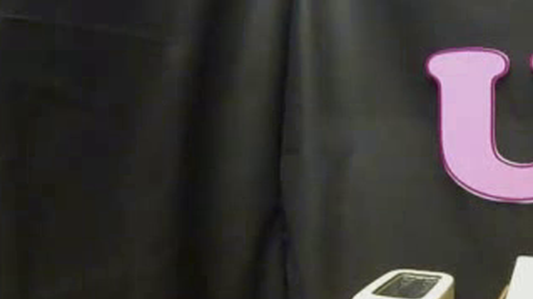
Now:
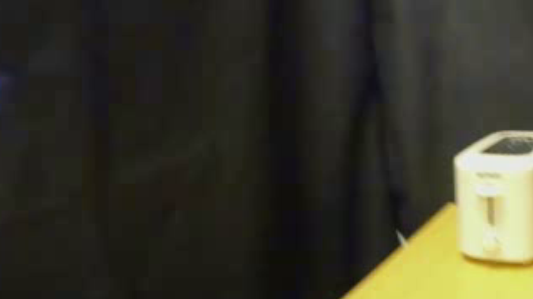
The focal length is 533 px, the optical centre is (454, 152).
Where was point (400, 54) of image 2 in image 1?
[303, 182]
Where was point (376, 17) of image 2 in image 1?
[284, 143]
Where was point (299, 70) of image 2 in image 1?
[208, 195]
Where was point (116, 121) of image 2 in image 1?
[39, 240]
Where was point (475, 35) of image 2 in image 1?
[375, 171]
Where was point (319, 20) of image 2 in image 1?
[231, 146]
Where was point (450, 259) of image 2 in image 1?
out of view
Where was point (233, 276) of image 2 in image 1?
out of view
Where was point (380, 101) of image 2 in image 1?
[281, 224]
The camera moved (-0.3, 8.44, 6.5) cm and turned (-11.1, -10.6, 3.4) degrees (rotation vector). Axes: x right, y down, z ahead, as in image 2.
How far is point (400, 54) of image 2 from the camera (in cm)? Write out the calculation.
Match in image 1: (303, 182)
Lens distortion: too large to triangulate
Depth by eye ≈ 96.5 cm
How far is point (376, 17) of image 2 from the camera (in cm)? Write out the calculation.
Match in image 1: (284, 143)
Lens distortion: too large to triangulate
Depth by eye ≈ 96.6 cm
